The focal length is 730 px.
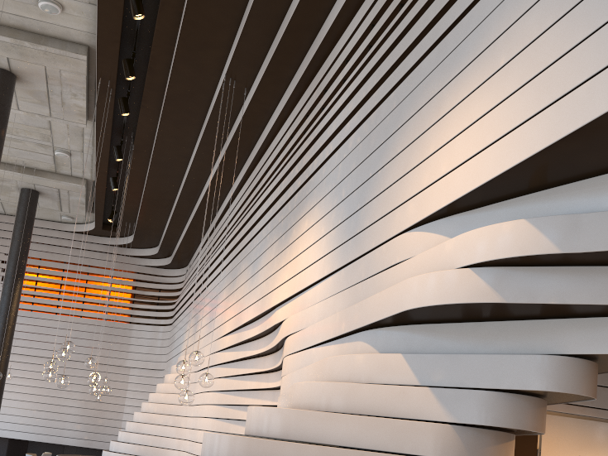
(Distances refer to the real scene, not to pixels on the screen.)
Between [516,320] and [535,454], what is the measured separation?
2397 millimetres

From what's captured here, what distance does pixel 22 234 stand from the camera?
47.9 feet

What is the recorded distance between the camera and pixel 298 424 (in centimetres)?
386

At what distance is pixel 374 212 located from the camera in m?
4.79

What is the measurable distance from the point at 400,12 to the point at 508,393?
2785 millimetres

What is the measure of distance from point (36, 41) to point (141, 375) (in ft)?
31.4

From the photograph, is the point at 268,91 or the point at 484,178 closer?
the point at 484,178

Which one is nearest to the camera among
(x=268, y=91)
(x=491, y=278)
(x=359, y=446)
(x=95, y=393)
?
(x=491, y=278)

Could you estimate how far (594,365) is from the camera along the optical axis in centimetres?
341

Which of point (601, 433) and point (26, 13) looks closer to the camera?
point (601, 433)

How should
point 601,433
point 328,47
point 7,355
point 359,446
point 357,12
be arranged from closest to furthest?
1. point 359,446
2. point 601,433
3. point 357,12
4. point 328,47
5. point 7,355

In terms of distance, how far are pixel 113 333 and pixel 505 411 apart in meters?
14.9

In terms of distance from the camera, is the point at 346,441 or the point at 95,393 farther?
the point at 95,393

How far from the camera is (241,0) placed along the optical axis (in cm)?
742

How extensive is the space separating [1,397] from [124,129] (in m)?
6.15

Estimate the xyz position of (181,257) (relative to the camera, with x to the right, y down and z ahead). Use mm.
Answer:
(-2788, 680, 16581)

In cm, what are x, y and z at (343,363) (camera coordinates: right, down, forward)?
(23, 80, 423)

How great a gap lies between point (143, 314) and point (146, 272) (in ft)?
3.58

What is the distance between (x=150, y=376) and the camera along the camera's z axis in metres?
16.8

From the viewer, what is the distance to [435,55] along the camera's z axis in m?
4.32

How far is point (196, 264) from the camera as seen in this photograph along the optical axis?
15.0 meters

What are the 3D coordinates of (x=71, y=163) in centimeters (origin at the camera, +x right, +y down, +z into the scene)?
(-428, -118, 1356)

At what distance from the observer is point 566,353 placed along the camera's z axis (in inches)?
133
